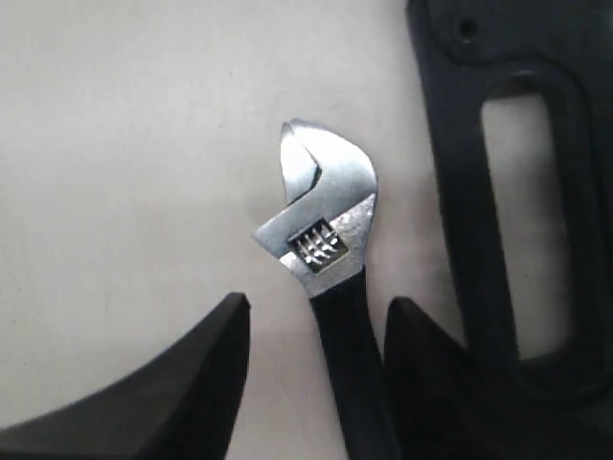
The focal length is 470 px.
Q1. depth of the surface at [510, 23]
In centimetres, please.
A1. 13.0 cm

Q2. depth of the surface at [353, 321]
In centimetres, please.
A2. 15.4 cm

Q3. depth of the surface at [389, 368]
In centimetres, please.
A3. 11.4 cm

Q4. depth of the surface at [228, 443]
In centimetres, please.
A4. 10.1 cm

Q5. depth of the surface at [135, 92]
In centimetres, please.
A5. 16.7 cm

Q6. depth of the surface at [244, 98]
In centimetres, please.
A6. 16.3 cm

